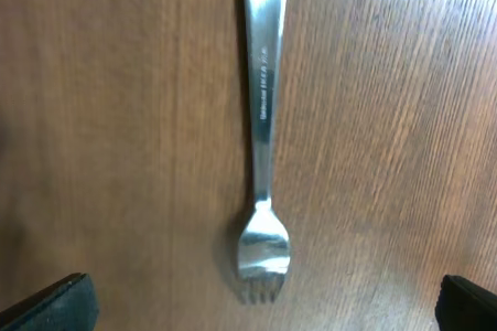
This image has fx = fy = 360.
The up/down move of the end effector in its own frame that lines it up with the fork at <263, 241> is 4.5 cm down.
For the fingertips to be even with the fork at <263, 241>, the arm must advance 8.2 cm.
